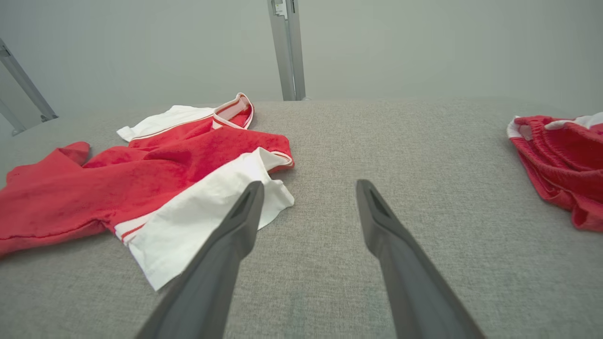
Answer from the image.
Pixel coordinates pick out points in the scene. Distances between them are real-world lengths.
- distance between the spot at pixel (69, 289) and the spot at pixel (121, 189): 0.083 meters
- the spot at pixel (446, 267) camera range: 0.157 meters
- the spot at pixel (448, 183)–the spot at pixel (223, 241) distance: 0.212 meters
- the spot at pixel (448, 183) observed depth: 0.213 meters
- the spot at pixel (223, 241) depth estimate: 0.074 meters
